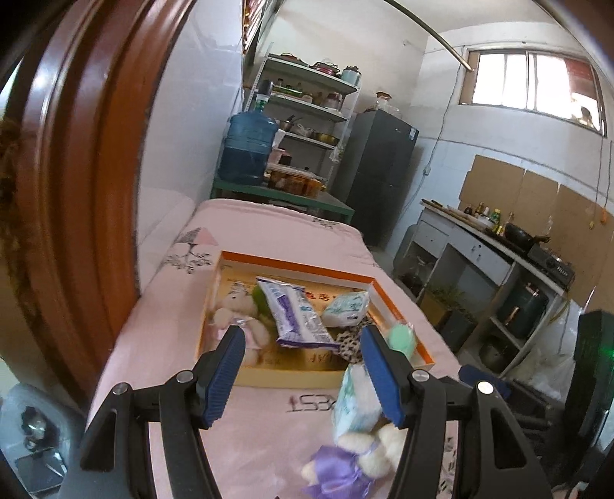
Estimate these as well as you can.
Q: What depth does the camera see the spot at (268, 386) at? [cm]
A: Maybe 21.5 cm.
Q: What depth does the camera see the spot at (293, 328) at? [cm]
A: Maybe 24.2 cm.
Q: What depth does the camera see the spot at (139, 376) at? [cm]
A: Maybe 17.0 cm.
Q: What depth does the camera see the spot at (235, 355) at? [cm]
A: Maybe 9.7 cm.
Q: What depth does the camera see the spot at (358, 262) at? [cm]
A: Maybe 61.6 cm.
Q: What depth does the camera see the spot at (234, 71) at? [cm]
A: Maybe 58.7 cm.
